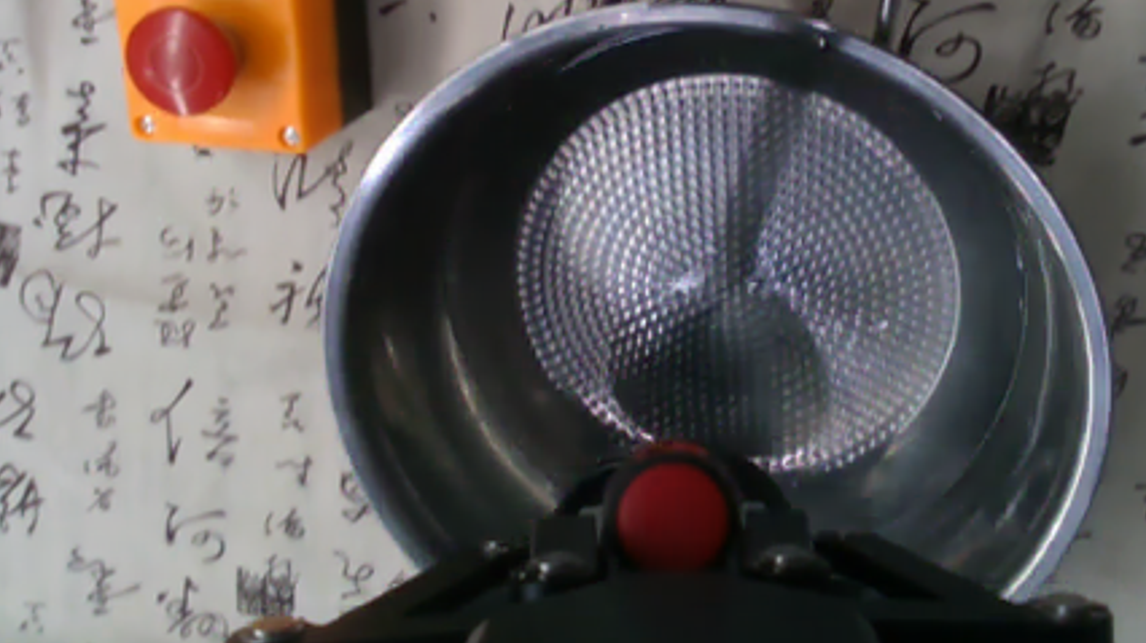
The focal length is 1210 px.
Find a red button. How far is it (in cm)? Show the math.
Position in the image: (184, 63)
Edges: (140, 20), (220, 100)
Size in pixels = sqrt((220 - 140)^2 + (100 - 20)^2) = 113 px
Actual size: about 3.9 cm
Distance = focal length * actual size / size in pixels = 1210 * 3.9 / 113 = 41.8 cm
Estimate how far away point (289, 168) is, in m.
0.54
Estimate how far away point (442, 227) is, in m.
0.49
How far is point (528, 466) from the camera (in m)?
0.53
